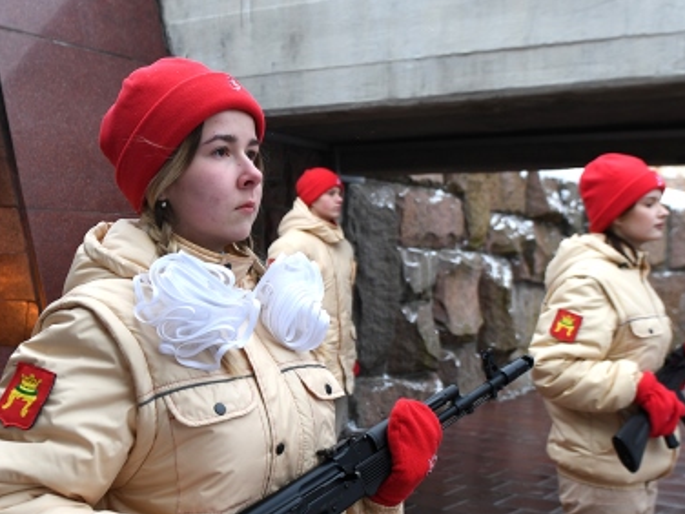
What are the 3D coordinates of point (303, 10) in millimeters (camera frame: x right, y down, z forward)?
(-236, -1422, 5548)

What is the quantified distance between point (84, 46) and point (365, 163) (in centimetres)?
274

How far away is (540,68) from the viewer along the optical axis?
4.87 metres

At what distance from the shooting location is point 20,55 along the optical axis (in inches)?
191

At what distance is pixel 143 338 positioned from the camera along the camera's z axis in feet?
5.23

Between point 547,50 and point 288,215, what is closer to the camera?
point 547,50

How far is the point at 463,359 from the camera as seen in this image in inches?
409

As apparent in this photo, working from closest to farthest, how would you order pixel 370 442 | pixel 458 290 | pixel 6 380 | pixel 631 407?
pixel 6 380 → pixel 370 442 → pixel 631 407 → pixel 458 290

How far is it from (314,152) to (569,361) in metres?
4.18

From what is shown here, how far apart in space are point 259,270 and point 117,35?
4.00 m

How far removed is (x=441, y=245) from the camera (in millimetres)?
9976

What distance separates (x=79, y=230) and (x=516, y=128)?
2893 mm

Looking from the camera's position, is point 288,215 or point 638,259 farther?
point 288,215

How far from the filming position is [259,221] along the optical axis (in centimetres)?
681

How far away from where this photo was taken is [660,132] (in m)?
6.04

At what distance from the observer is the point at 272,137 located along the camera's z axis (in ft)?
21.5

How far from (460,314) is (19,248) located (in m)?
6.24

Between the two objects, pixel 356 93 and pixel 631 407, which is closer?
pixel 631 407

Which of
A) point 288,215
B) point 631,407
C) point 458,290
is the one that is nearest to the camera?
point 631,407

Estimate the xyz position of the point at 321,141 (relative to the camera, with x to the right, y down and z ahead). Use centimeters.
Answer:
(-17, -85, 707)

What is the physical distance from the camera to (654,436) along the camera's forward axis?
3.28 metres

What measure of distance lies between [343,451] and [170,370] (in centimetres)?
43

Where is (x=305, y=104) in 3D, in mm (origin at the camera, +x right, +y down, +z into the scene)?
(-225, -881, 5555)
